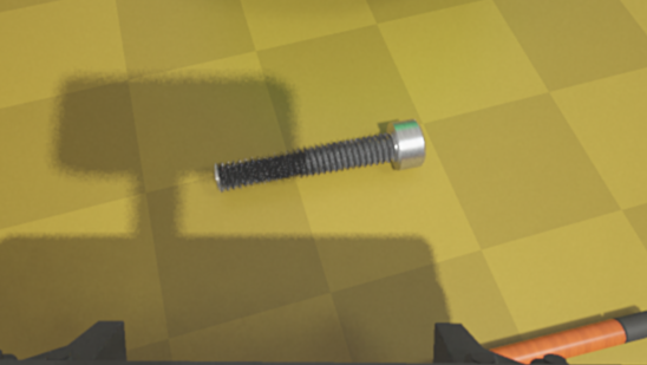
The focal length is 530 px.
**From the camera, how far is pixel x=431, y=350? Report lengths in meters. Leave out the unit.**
0.177

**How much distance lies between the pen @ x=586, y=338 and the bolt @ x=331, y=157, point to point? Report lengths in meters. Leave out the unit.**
0.102

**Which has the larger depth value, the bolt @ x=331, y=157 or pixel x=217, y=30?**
pixel x=217, y=30

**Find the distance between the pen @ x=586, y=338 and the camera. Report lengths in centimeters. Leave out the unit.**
17.2

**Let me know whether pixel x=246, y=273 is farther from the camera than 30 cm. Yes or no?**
no

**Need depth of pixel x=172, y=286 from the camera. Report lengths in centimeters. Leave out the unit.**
18.6

